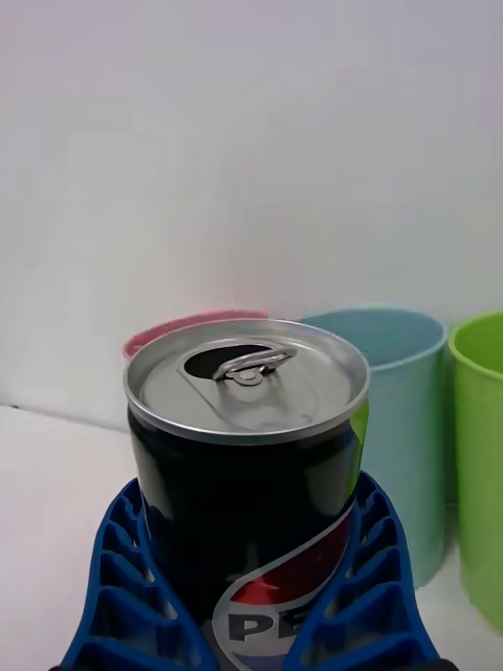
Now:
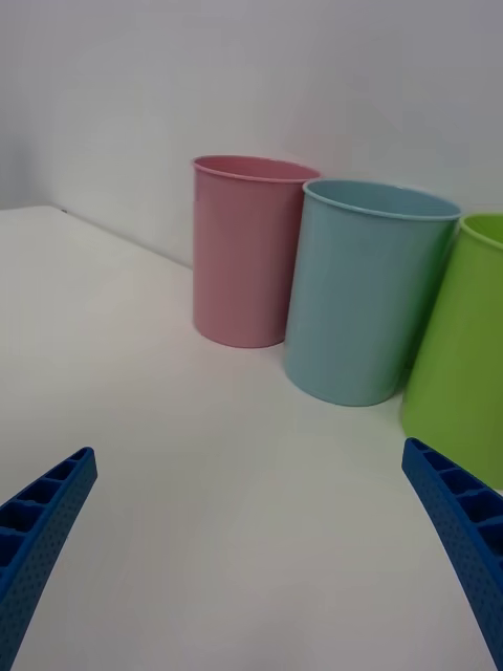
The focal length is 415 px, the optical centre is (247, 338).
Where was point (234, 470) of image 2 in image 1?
out of view
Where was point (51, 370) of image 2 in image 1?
out of view
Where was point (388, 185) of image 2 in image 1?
[344, 312]
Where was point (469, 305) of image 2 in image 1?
out of view
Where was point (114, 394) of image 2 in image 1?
out of view
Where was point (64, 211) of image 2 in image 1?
[15, 408]
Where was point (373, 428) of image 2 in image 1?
[442, 627]
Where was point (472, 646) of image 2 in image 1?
out of view
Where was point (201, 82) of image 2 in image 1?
[118, 257]
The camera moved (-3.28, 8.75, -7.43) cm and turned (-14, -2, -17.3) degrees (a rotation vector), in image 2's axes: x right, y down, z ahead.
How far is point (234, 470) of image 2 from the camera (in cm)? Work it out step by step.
Match in image 1: out of view, so can't triangulate
Estimated depth ≈ 38.0 cm
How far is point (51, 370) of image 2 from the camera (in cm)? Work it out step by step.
Match in image 1: out of view, so can't triangulate
Estimated depth ≈ 47.8 cm
